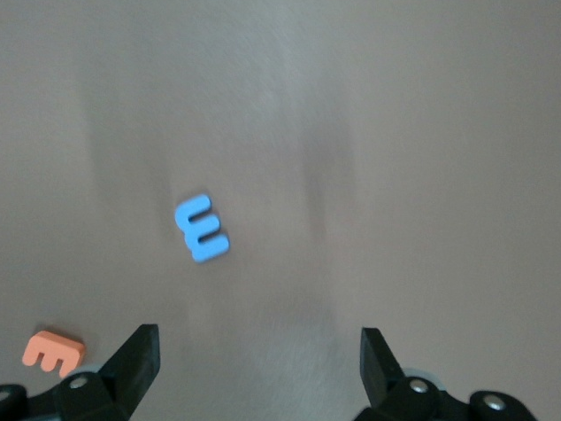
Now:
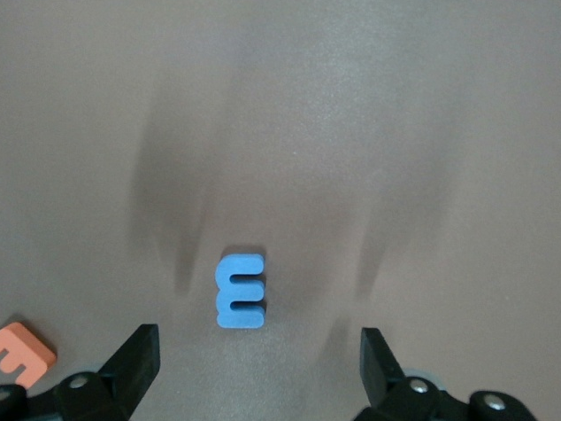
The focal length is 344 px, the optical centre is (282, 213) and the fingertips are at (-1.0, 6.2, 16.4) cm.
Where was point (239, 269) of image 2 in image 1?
[194, 210]
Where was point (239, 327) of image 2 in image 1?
[211, 257]
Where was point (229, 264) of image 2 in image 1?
[185, 209]
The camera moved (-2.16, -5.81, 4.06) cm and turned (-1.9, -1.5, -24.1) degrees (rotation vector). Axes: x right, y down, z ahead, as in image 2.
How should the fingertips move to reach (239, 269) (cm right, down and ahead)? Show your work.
In image 1: (194, 210)
Lens distortion: small
With the camera's turn undone = (194, 210) rotated by (1.9, 1.5, 24.1) degrees = (214, 165)
Shift in y = 165 − 269 = -104 px
Pixels from centre = 165 − 213 = -48 px
Depth = (focal length × move down − pixels from centre × move ahead) / shift = (344 × (-5.81) − (-48) × 4.06) / (-104) = (-1998.64 − (-194.88)) / (-104) = -1803.76 / (-104) = 17.3 cm
Right of the camera = (x − centre x) × depth / focal length = (239 − 282) × 17.3 / 344 = -2.2 cm
Down from the camera = (y − centre y) × depth / focal length = (269 − 213) × 17.3 / 344 = 2.8 cm
Offset = (right, down, depth) − fingertips = (-2.2, 2.8, 17.3) − (-1.0, 6.2, 16.4) = (-1.2, -3.4, 0.9) cm
Between the fingers? no
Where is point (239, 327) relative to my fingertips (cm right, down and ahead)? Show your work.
In image 1: (211, 257)
Lens distortion: small
With the camera's turn undone = (211, 257) rotated by (1.9, 1.5, 24.1) degrees = (211, 215)
Shift in y = 215 − 327 = -112 px
Pixels from centre = 215 − 213 = 2 px
Depth = (focal length × move down − pixels from centre × move ahead) / shift = (344 × (-5.81) − 2 × 4.06) / (-112) = (-1998.64 − 8.12) / (-112) = -2006.76 / (-112) = 17.9 cm
Right of the camera = (x − centre x) × depth / focal length = (239 − 282) × 17.9 / 344 = -2.2 cm
Down from the camera = (y − centre y) × depth / focal length = (327 − 213) × 17.9 / 344 = 5.9 cm
Offset = (right, down, depth) − fingertips = (-2.2, 5.9, 17.9) − (-1.0, 6.2, 16.4) = (-1.2, -0.3, 1.5) cm
Between the fingers? maybe
